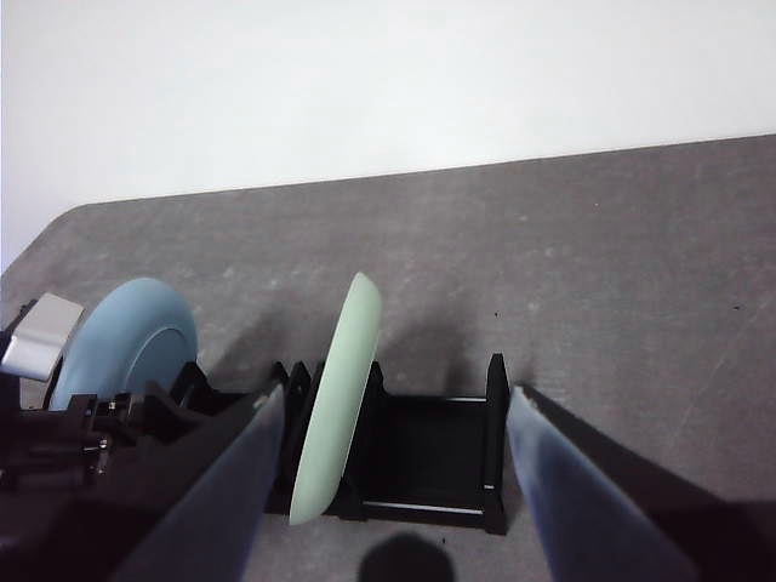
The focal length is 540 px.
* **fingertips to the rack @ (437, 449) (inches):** 1
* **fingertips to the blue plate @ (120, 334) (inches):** 15
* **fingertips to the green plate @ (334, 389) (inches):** 9
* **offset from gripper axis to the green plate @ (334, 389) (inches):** left: 2 and down: 4
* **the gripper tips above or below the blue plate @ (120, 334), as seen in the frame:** below
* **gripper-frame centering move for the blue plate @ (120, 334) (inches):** left: 8 and down: 4
